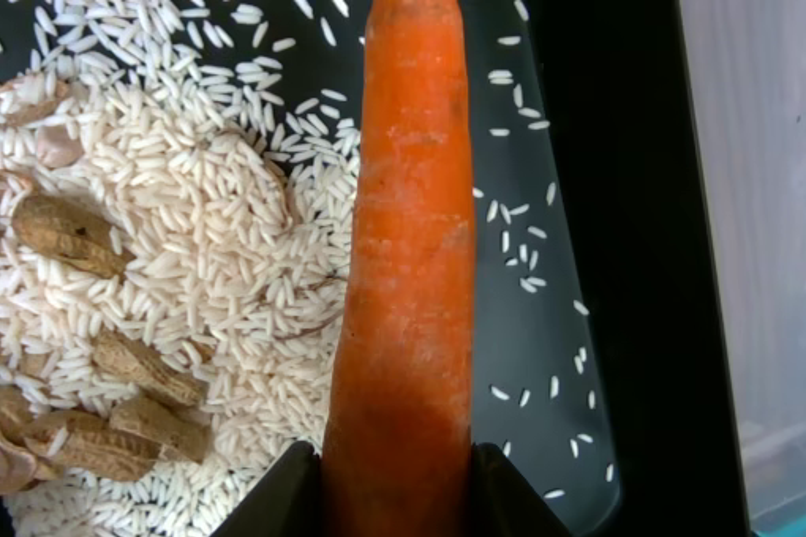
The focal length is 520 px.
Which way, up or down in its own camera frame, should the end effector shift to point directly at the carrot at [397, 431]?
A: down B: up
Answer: B
